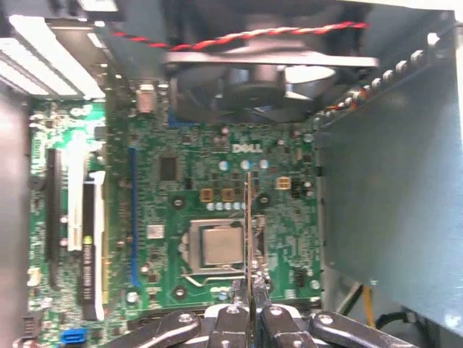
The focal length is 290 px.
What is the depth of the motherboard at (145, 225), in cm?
24.7
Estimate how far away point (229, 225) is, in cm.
24.6
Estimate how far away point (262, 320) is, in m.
0.101
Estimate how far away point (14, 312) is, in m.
0.213
